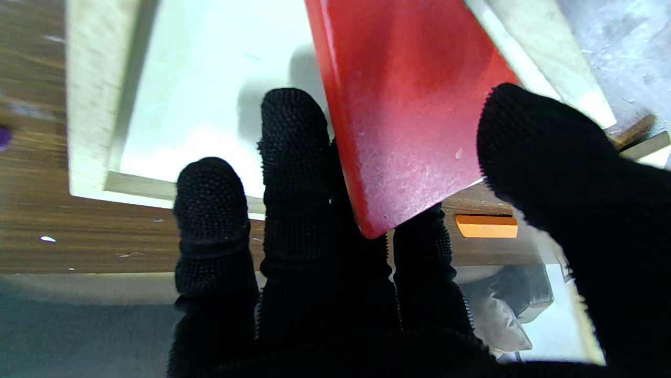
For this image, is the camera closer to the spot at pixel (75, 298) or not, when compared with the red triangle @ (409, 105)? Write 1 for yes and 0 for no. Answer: 0
